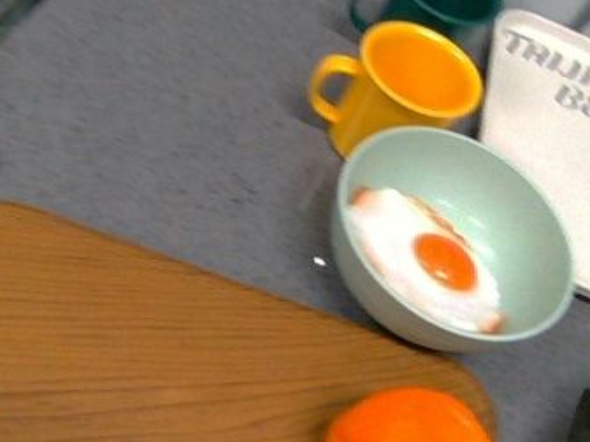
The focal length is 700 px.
Measured from the camera, the spot at (562, 69) is 60.7 cm away.
Given the spot at (95, 197) and the spot at (557, 144), the farther one from the lens is the spot at (557, 144).
Comparing the spot at (338, 64) and the spot at (355, 292), the more distant object is the spot at (338, 64).
The spot at (476, 406) lies at roughly 36.9 cm from the camera.
The spot at (0, 434) is at a depth of 27.5 cm.
